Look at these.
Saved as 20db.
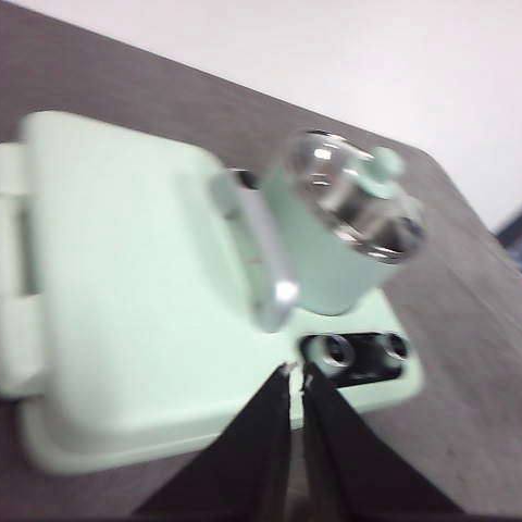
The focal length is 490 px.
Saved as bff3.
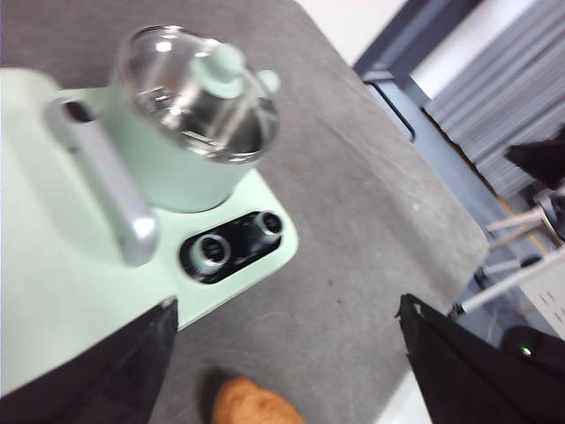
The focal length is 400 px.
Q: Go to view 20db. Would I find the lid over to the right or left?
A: right
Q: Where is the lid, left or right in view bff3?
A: left
